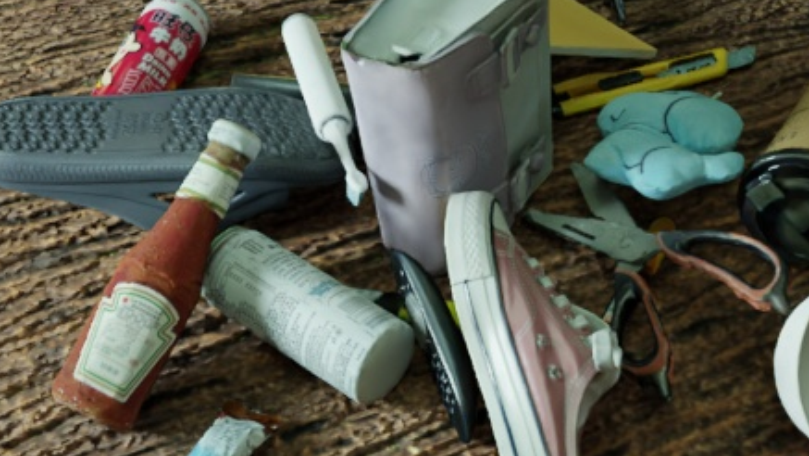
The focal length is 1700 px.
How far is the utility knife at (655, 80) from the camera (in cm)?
126.7
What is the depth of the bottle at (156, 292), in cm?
108.1
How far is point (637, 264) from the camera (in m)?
1.09
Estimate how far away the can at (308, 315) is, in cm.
109.6
